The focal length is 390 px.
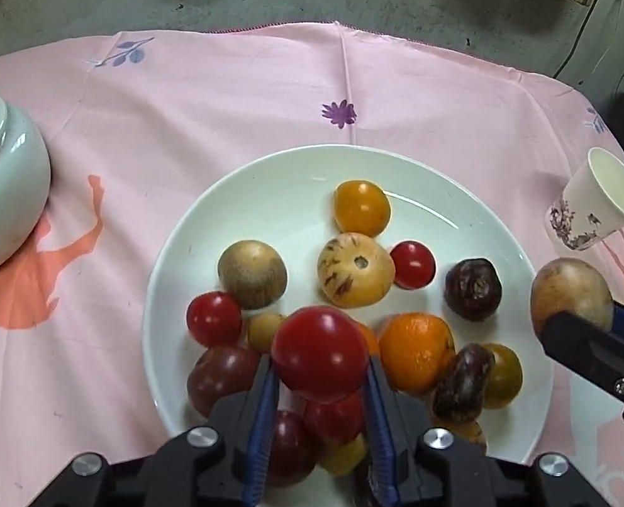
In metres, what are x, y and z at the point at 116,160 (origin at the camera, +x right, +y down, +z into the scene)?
(-0.148, -0.072, 0.261)

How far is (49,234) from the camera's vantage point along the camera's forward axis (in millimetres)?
231

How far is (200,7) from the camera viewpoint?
2.327 feet

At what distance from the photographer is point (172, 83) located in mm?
308

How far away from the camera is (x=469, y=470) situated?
6.5cm

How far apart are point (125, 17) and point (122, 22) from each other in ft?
0.055

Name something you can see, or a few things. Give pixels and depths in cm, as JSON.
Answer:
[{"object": "red tomato", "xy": [318, 347], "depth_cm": 10.6}, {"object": "paper cup", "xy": [596, 206], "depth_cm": 24.6}, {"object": "white plate", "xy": [229, 194], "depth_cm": 24.1}]

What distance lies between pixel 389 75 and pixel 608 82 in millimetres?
1064

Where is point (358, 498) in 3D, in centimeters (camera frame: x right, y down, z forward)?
(2.2, 11.8, 15.9)

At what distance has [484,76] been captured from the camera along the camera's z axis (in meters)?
0.405

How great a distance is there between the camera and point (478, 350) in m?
0.174

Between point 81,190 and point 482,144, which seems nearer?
point 81,190

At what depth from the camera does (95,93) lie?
0.949ft

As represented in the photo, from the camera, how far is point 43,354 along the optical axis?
191mm

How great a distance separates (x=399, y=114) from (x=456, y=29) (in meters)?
0.699

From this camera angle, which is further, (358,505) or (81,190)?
(81,190)

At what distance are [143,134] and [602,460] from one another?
1.478ft

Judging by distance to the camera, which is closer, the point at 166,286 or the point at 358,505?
the point at 358,505
